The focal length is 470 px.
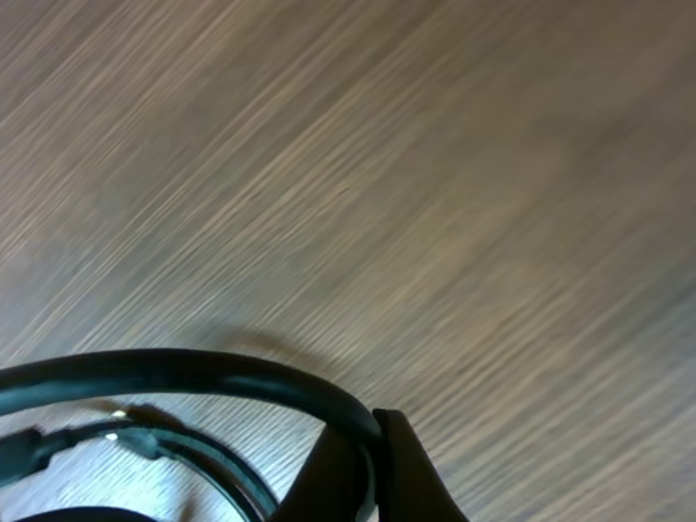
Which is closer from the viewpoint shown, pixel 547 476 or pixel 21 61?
pixel 547 476

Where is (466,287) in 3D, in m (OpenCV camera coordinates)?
(0.045, 0.010, 0.177)

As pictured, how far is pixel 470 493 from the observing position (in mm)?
171

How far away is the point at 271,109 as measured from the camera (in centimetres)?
20.6

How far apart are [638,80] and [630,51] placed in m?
0.012

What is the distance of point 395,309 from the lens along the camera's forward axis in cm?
18.4

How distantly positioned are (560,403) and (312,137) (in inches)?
5.60

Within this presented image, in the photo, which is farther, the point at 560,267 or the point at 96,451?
the point at 96,451

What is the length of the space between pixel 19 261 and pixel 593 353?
0.863 ft

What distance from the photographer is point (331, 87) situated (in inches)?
7.83

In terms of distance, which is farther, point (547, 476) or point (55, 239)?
point (55, 239)

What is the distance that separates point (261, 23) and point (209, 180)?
7.4 cm

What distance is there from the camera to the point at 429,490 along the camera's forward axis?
0.202ft

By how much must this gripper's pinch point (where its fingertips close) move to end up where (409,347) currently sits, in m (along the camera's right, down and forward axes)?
(0.020, -0.001, 0.086)

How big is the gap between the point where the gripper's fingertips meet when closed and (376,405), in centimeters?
9.1

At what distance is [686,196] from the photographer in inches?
6.23

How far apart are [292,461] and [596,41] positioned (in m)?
0.202

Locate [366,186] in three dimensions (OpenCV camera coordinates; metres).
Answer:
(0.008, -0.030, 0.191)

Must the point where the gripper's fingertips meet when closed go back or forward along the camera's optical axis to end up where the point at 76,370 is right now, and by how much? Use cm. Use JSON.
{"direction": "back", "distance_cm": 2.0}

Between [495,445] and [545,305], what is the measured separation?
0.180 feet

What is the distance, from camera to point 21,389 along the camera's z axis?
0.073m

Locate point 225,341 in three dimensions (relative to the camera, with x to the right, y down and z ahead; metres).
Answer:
(-0.052, 0.034, 0.203)

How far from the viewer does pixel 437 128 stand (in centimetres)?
18.5

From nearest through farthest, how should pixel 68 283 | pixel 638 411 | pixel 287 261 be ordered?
pixel 638 411
pixel 287 261
pixel 68 283

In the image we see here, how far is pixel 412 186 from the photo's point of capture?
0.186 meters

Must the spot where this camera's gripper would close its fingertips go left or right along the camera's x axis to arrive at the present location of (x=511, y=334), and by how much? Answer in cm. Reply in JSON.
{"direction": "right", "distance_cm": 5.6}

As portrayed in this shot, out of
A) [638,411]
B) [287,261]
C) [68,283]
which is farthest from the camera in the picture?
[68,283]
